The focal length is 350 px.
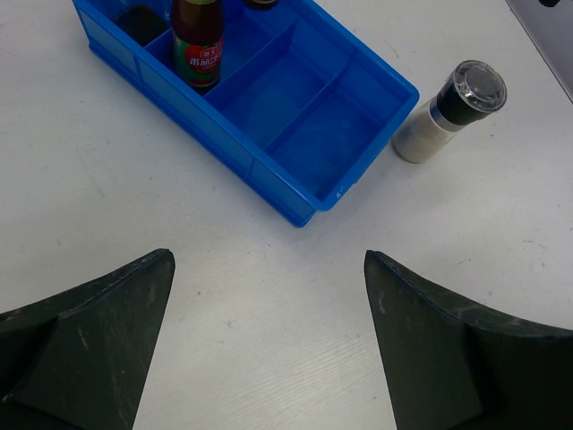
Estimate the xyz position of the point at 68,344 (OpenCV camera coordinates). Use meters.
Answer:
(-0.048, 0.029, 0.080)

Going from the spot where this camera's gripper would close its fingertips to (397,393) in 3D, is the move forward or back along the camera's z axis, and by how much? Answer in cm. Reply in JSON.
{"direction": "back", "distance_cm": 4.1}

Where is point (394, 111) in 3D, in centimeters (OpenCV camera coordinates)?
(14.1, -13.2, 43.2)

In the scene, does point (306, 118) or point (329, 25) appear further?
point (306, 118)

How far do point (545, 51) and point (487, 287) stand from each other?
0.49 metres

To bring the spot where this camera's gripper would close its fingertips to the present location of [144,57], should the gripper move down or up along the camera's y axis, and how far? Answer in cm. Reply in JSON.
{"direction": "up", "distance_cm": 17.3}

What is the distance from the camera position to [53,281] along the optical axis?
0.34 metres

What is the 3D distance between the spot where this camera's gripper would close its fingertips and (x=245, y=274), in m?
0.24

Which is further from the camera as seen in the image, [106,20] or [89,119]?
[89,119]

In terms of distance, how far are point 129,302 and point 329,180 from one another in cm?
35.0

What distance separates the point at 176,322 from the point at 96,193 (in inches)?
6.44

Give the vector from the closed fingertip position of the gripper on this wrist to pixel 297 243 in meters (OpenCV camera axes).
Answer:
(0.026, 0.012, 0.259)

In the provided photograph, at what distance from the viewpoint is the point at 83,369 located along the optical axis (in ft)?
0.28

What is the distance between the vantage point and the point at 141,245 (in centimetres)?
37.0

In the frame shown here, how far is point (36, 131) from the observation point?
1.246 feet

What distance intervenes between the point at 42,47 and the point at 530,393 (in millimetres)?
526

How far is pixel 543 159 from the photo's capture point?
52.9cm

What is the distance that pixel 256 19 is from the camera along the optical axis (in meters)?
0.47

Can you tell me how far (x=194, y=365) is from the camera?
349 millimetres

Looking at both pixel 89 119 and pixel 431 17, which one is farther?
pixel 431 17

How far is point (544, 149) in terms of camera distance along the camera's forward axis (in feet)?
1.76

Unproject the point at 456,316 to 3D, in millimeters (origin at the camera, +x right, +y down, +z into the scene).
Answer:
(39, 22, 78)

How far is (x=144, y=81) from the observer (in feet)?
1.30

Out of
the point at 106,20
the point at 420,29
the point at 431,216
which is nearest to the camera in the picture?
the point at 106,20

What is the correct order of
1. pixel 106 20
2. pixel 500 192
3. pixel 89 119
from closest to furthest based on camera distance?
pixel 106 20 < pixel 89 119 < pixel 500 192

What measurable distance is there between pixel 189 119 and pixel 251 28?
0.18 meters

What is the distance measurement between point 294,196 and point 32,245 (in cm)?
26.6
